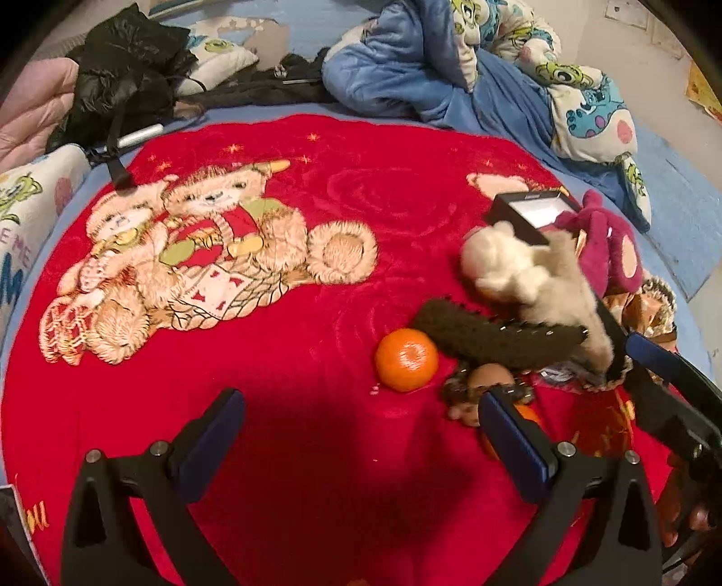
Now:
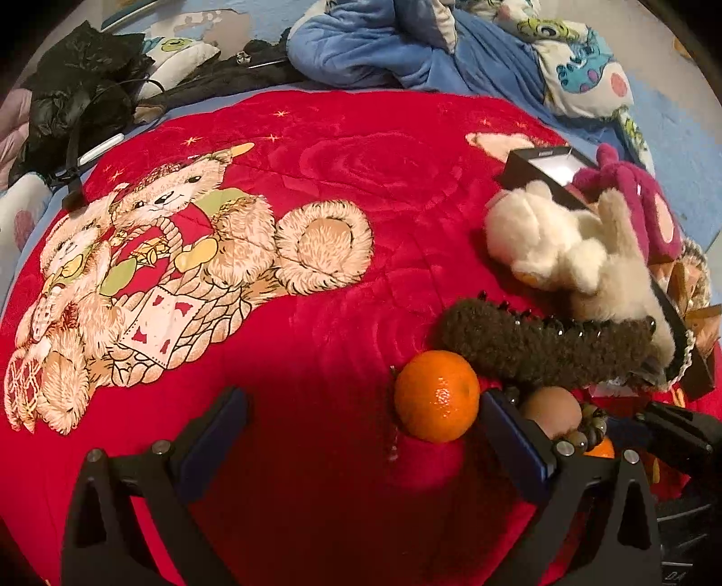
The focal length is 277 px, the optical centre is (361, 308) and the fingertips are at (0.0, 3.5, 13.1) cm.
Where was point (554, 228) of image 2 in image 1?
[509, 256]
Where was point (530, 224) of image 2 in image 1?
[490, 252]
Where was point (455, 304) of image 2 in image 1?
[427, 301]
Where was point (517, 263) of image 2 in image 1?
[479, 280]
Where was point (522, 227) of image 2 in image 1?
[484, 255]
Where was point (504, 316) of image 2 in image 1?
[460, 311]
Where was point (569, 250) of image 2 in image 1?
[519, 273]
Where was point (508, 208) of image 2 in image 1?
[476, 240]
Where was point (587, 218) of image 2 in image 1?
[542, 251]
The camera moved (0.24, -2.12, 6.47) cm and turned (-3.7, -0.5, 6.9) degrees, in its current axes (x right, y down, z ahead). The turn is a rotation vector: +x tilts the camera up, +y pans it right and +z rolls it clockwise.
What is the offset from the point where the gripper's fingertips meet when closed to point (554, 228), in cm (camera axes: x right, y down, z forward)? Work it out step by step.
Same point in image 1: (509, 256)
Lens distortion: too large to triangulate
Depth by eye ≈ 12.3 cm
Right of the camera ≈ 10.8 cm
Down from the camera ≈ -4.5 cm
Offset = (right, down, depth) − fingertips = (10.8, -4.5, 12.3) − (0.0, 3.5, 13.1) = (10.8, -8.0, -0.8) cm
If I closed now, would that point be between the fingertips? no
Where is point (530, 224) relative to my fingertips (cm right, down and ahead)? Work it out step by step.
Same point in image 1: (490, 252)
Lens distortion: too large to triangulate
Depth by eye ≈ 12.9 cm
Right of the camera ≈ 9.4 cm
Down from the camera ≈ -4.7 cm
Offset = (right, down, depth) − fingertips = (9.4, -4.7, 12.9) − (0.0, 3.5, 13.1) = (9.4, -8.2, -0.2) cm
If I closed now, would that point be between the fingertips? no
